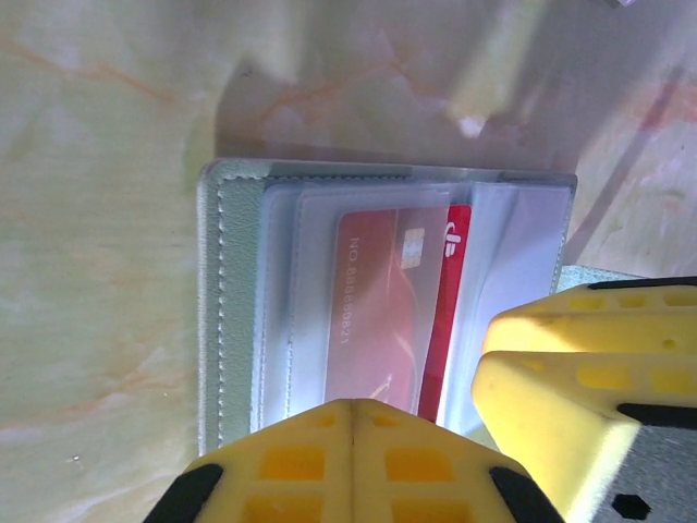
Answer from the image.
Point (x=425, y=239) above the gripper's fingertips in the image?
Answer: Yes
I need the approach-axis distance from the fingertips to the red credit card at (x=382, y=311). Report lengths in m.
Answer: 0.026 m
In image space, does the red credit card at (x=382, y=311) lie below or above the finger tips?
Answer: Above
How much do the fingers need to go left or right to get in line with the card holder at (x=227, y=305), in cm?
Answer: Left by 2.6 cm
